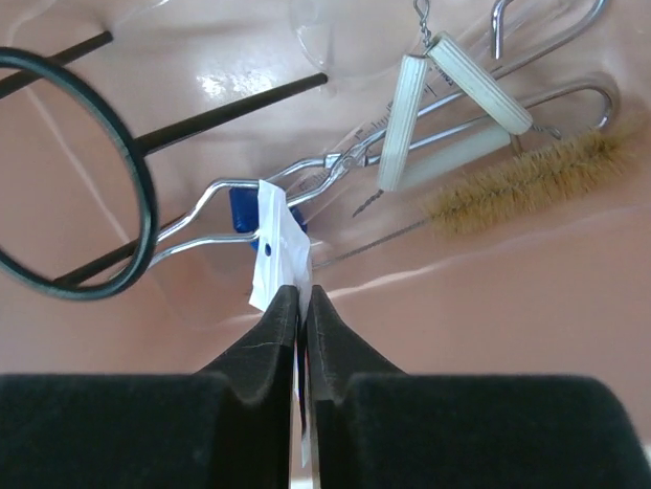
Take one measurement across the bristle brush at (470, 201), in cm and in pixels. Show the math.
True size ≈ 2.5 cm
Edges: (463, 180), (480, 230)
Apparent size = √((480 - 463)² + (230 - 180)²) = 53 px
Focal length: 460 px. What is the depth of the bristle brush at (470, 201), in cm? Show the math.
Depth = focal length × true size / apparent size = 460 × 2.5 / 53 = 21.7 cm
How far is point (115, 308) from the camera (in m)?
0.23
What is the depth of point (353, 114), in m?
0.23
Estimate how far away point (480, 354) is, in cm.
15.9
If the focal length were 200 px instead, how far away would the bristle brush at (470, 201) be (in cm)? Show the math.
Depth = focal length × true size / apparent size = 200 × 2.5 / 53 = 9.4 cm
